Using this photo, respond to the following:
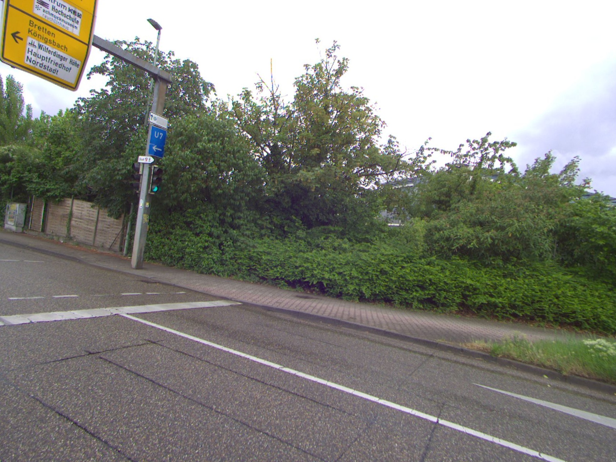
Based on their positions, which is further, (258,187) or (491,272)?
(258,187)

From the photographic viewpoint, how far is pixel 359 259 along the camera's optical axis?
1211 centimetres

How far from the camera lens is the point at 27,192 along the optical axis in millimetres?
17860

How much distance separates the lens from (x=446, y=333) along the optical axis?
8094mm

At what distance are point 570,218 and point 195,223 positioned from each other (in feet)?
40.3

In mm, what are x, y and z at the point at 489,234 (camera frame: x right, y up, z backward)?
(5356, -104, -11348)

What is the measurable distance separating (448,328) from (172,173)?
9145 millimetres

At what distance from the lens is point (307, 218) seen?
15878 millimetres

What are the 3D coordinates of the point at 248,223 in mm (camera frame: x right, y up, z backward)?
(-2106, 273, -13493)

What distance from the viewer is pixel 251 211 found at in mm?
14161

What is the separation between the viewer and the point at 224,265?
13.2 metres

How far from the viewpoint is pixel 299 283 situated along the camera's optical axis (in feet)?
41.2

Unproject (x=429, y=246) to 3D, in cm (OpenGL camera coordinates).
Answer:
(398, -50, -1252)

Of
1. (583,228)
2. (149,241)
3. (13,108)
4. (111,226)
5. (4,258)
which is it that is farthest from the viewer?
(13,108)

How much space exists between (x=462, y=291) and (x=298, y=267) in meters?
5.05

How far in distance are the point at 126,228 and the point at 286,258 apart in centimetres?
943

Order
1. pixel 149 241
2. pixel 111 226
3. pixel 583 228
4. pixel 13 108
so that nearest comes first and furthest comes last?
1. pixel 583 228
2. pixel 149 241
3. pixel 111 226
4. pixel 13 108

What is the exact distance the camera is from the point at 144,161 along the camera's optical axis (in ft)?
40.2

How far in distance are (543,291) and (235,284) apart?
9.29 m

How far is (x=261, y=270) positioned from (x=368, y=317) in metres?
4.59

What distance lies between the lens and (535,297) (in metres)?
11.4

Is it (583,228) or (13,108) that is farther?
(13,108)

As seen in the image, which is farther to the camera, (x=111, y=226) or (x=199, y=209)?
(x=111, y=226)
